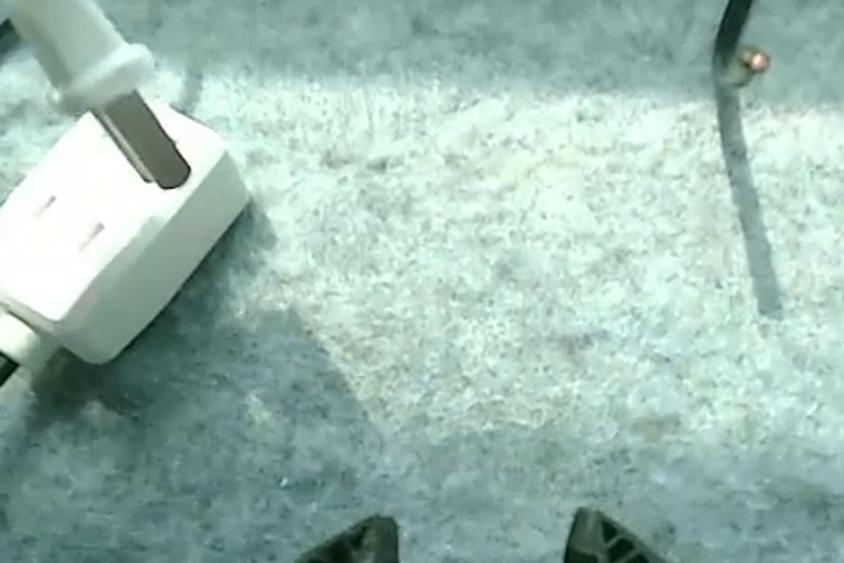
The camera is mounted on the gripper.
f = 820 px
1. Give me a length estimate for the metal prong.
1.7 cm
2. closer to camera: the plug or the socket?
the plug
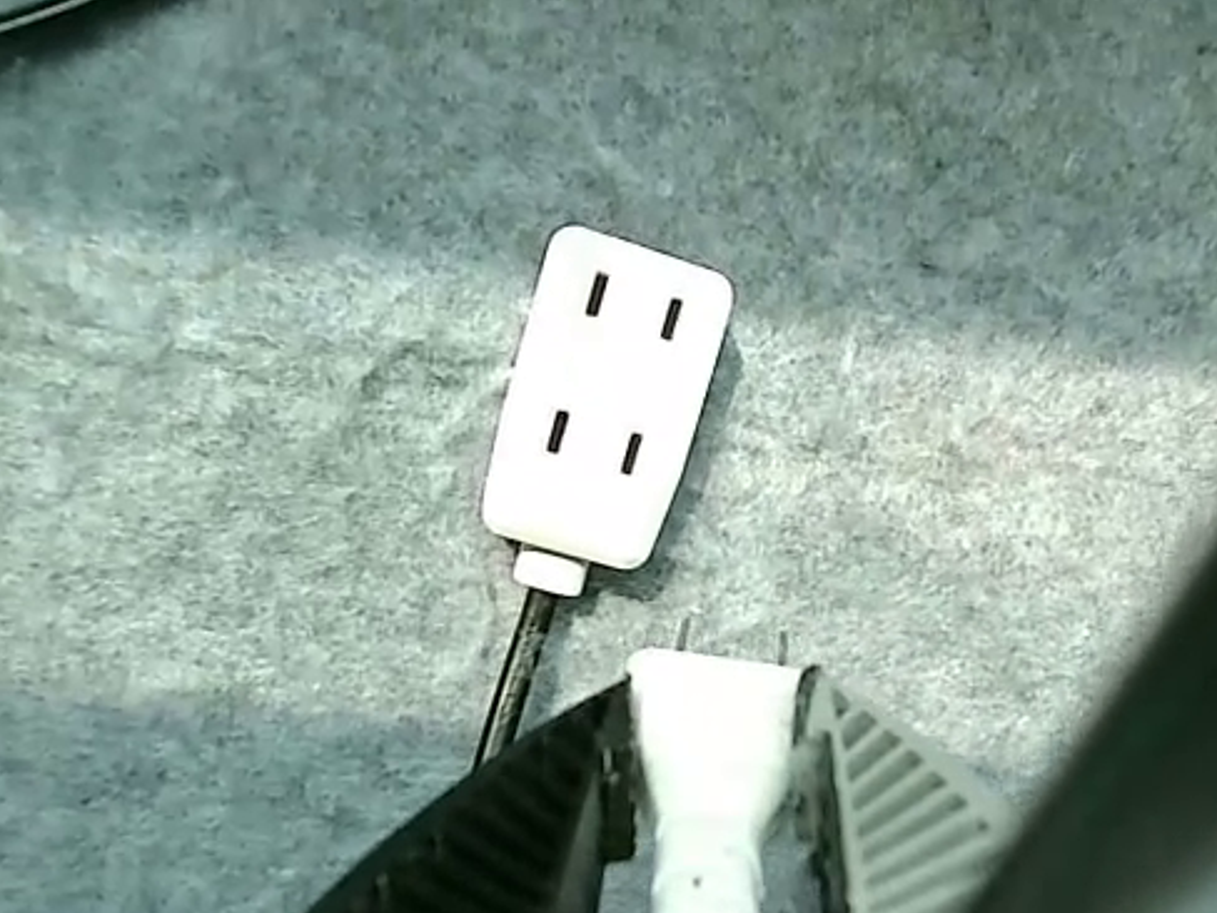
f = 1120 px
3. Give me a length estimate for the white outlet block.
5.5 cm
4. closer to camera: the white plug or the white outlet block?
the white plug
